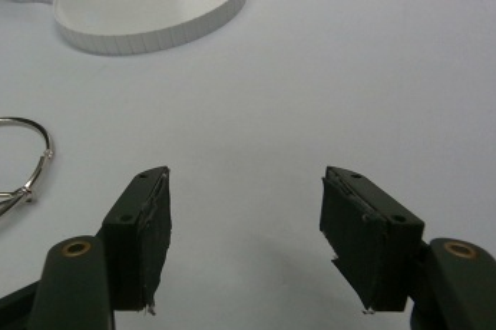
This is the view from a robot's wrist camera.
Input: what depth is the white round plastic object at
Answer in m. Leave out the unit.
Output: 0.236
